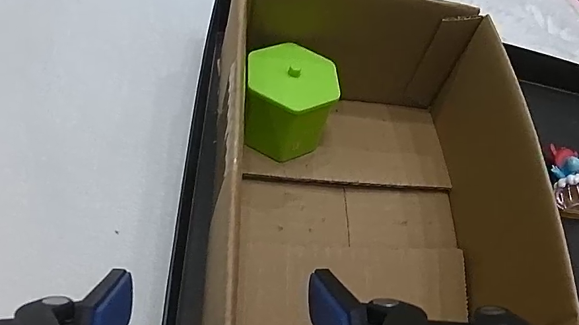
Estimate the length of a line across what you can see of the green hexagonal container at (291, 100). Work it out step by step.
Actual span: about 6.7 cm
Edge pixels: (289, 160), (294, 43)
Apparent span = sqrt((294 - 289)^2 + (160 - 43)^2) = 117 px
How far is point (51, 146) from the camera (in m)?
0.301
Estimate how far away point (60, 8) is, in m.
0.380
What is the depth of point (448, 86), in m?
0.294
